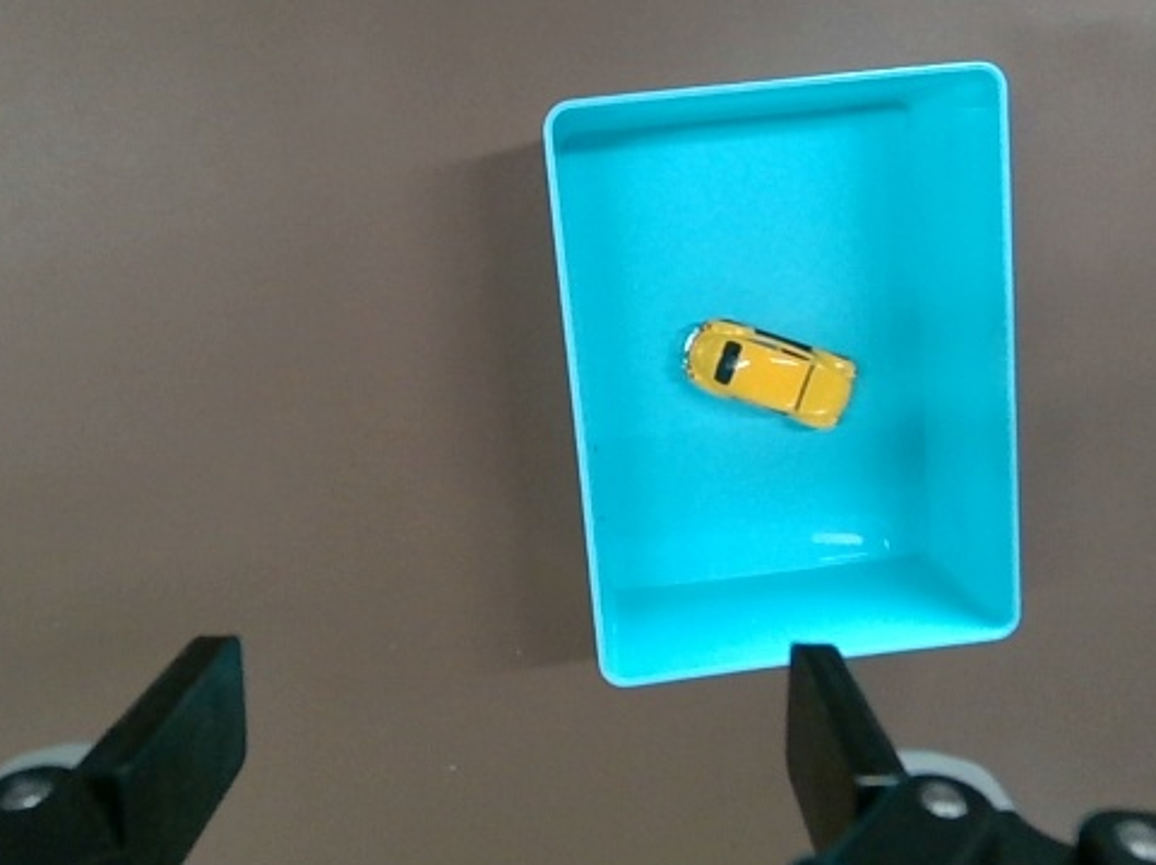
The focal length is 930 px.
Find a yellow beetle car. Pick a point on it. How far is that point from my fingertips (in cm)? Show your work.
Where the fingertips would meet: pixel (524, 664), depth ≈ 16.4 cm
Yellow beetle car: pixel (748, 364), depth ≈ 55.4 cm
Ahead = object depth − fingertip depth = 55.4 − 16.4 = 39.0 cm
Right of the fingertips ≈ 10.8 cm
Down from the fingertips ≈ -3.7 cm
Straight-line distance = √(ahead² + right² + down²) = √(39.0² + 10.8² + (-3.7)²) = 40.6 cm
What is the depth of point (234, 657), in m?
0.153
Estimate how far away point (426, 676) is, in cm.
61.2
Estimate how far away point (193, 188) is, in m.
0.563
